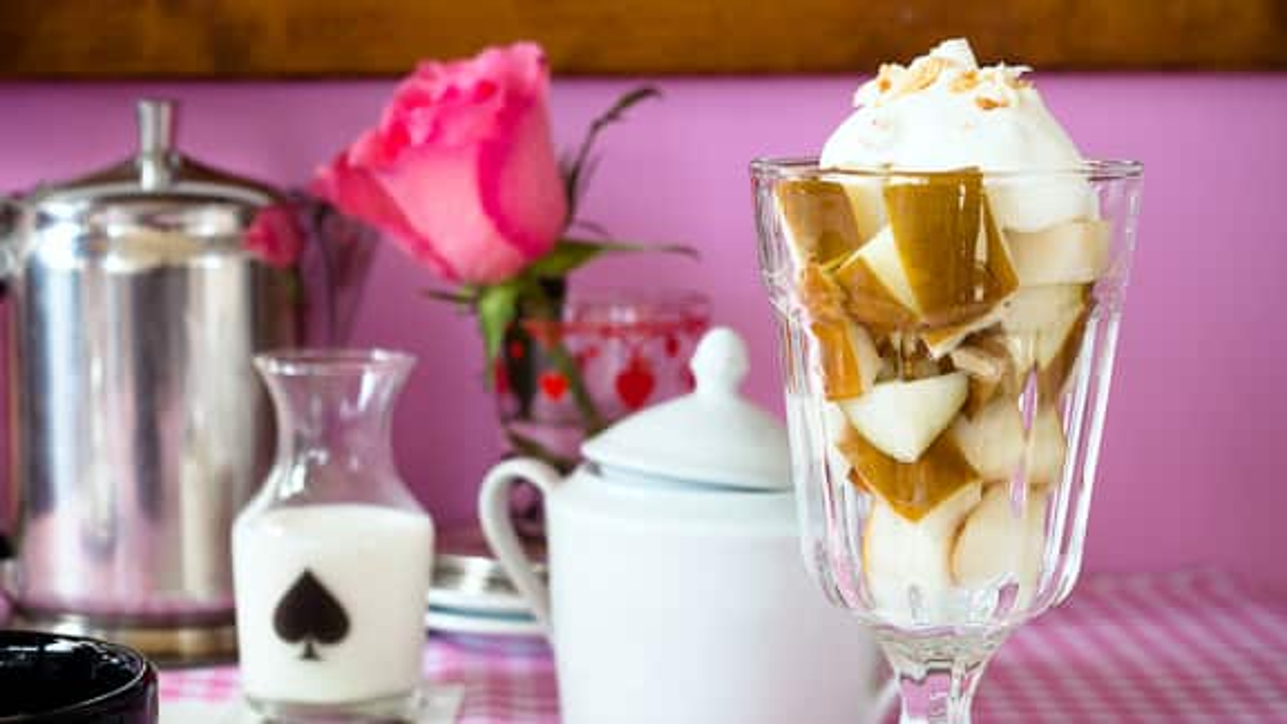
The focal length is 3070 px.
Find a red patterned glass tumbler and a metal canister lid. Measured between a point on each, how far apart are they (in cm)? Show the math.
Red patterned glass tumbler: pixel (595, 367), depth ≈ 101.4 cm
Metal canister lid: pixel (157, 188), depth ≈ 96.9 cm
Gap in the image plane ≈ 14.9 cm
Depth gap = 101.4 - 96.9 = 4.5 cm
Straight-line distance = sqrt(gap in the image plane^2 + depth gap^2) = sqrt(14.9^2 + 4.5^2) = 15.6 cm
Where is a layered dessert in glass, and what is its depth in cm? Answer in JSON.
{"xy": [946, 340], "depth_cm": 74.1}
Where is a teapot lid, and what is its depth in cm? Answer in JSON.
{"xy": [702, 430], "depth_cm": 86.5}
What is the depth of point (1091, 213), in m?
0.751
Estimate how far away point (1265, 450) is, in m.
1.133
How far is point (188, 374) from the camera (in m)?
0.968
